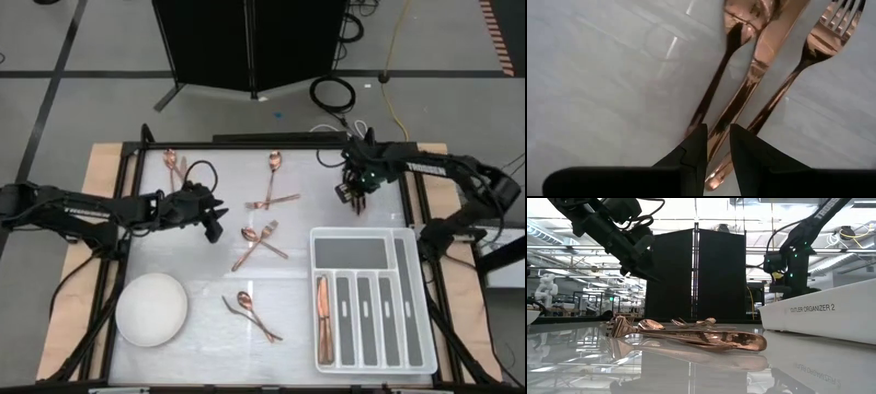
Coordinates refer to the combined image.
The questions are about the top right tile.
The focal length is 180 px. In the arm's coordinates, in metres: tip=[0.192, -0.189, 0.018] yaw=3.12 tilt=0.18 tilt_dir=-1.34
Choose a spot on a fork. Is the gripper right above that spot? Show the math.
Fork: at (824, 40)
Spot straight below the gripper: (717, 118)
Offset right in the picture ≈ 0.073 m
Offset up in the picture ≈ 0.057 m
Picture right, in the arm's axes = (cos(yaw), sin(yaw)) = (cos(3.12), sin(3.12)) = (-1.000, 0.022)
Picture up, in the arm's axes = (-sin(yaw), cos(yaw)) = (-0.022, -1.000)
Move = offset right × picture right + offset up × picture up = 0.073 × (-1.000, 0.022) + 0.057 × (-0.022, -1.000) = (-0.074, -0.055) m
New position = tip + move = (0.192, -0.189) + (-0.074, -0.055) = (0.118, -0.244) m
Distance to move = √((-0.074)² + (-0.055)²) = 0.092 m
Lined up (within 0.02 m)? 0.092 ≥ 0.02, so no
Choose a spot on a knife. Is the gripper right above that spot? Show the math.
Knife: at (758, 57)
Spot straight below the gripper: (717, 118)
Offset right in the picture ≈ 0.027 m
Offset up in the picture ≈ 0.045 m
Picture right, in the arm's axes = (cos(yaw), sin(yaw)) = (cos(3.12), sin(3.12)) = (-1.000, 0.022)
Picture up, in the arm's axes = (-sin(yaw), cos(yaw)) = (-0.022, -1.000)
Move = offset right × picture right + offset up × picture up = 0.027 × (-1.000, 0.022) + 0.045 × (-0.022, -1.000) = (-0.028, -0.044) m
New position = tip + move = (0.192, -0.189) + (-0.028, -0.044) = (0.164, -0.233) m
Distance to move = √((-0.028)² + (-0.044)²) = 0.052 m
Lined up (within 0.02 m)? 0.052 ≥ 0.02, so no
